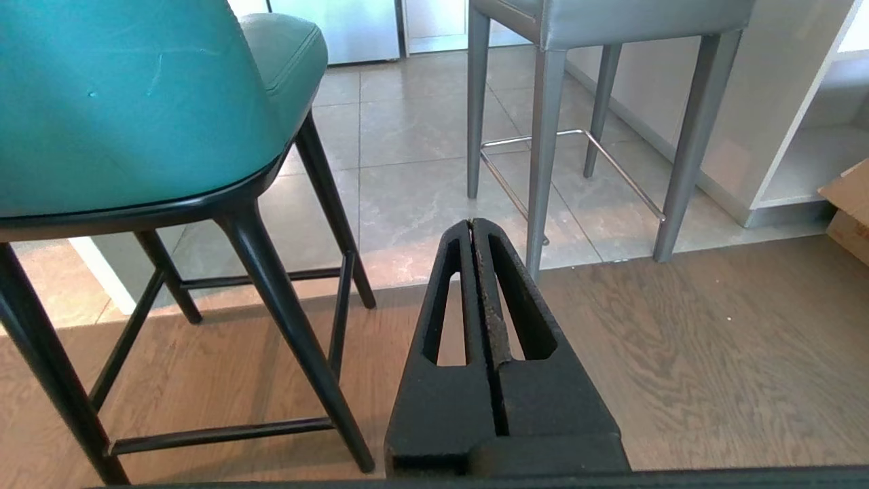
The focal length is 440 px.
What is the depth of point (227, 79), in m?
0.331
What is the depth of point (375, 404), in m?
0.818
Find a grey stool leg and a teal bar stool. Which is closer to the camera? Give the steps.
Grey stool leg: at (719, 45), depth ≈ 76.4 cm
Teal bar stool: at (158, 94), depth ≈ 29.9 cm
Comparison: 29.9 < 76.4
Closer to the camera: teal bar stool
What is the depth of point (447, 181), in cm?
141.7
